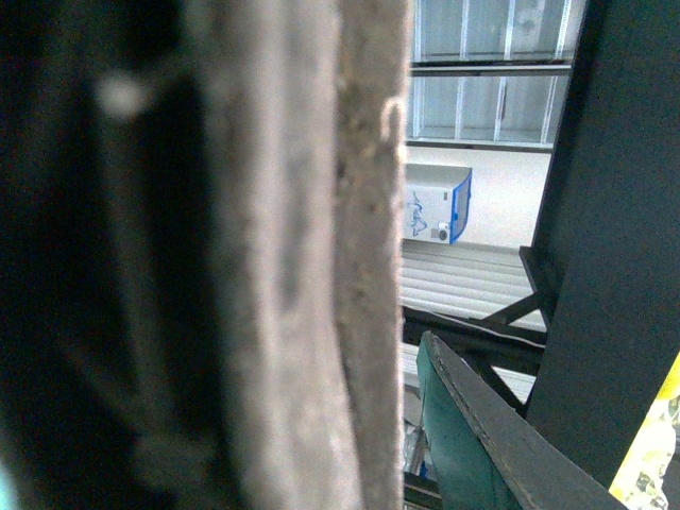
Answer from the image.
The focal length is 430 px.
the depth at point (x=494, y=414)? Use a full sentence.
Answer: Seen from the camera, point (x=494, y=414) lies at a depth of 73 millimeters.
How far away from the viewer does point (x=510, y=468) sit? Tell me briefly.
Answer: The z-distance from the camera to point (x=510, y=468) is 63 millimeters.
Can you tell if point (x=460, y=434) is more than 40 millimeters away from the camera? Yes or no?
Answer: Yes
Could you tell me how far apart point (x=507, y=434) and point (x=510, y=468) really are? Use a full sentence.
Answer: In the real scene, point (x=507, y=434) and point (x=510, y=468) are separated by 7 millimeters, point to point.
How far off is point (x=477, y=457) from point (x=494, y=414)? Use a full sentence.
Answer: The direct distance between point (x=494, y=414) and point (x=477, y=457) works out to 8 millimeters.
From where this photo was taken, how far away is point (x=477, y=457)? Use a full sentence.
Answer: The distance between the camera and point (x=477, y=457) comes out to 69 millimeters.
